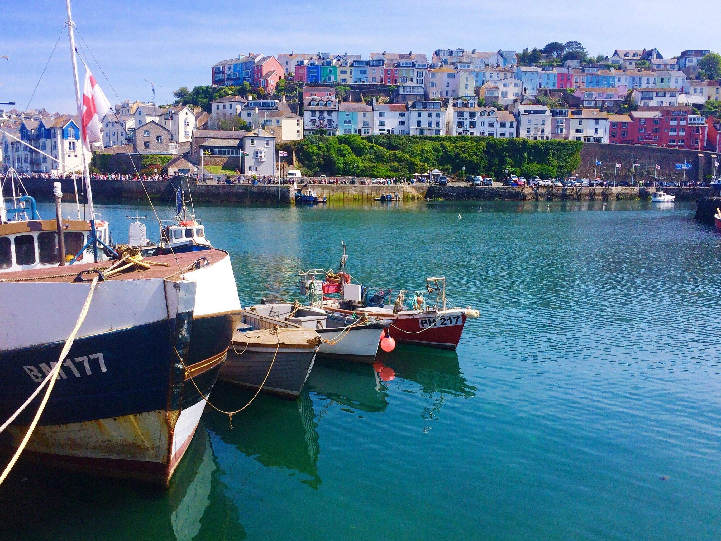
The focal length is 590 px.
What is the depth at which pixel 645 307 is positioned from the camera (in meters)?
24.2

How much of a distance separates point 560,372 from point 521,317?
611 cm

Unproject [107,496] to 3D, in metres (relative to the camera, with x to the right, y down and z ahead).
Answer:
(-4.02, 3.59, 9.32)

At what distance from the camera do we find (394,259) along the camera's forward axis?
34345 millimetres

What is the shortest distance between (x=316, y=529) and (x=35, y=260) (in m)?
8.04

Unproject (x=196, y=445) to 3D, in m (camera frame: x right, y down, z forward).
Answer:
(-3.21, 3.44, 11.52)

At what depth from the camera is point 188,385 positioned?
936 centimetres

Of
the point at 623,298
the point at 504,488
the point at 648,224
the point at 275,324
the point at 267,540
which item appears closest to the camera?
the point at 267,540

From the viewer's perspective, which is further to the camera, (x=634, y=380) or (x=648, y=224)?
(x=648, y=224)

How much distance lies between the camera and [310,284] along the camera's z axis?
1946 cm

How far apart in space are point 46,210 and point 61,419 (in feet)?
208

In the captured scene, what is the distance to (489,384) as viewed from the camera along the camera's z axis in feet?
50.9

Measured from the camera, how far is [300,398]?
46.1 ft

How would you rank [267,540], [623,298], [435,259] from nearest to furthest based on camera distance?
[267,540] → [623,298] → [435,259]

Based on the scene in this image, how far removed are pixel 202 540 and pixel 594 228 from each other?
50.9 metres

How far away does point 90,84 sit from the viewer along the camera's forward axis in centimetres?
1475

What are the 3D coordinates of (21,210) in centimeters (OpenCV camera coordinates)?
(-925, -163, 1594)

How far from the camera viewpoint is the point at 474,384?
50.9 ft

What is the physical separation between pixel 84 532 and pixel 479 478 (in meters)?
6.47

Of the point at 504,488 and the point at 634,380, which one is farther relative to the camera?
the point at 634,380

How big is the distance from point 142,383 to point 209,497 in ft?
8.00

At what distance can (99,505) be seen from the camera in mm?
9098
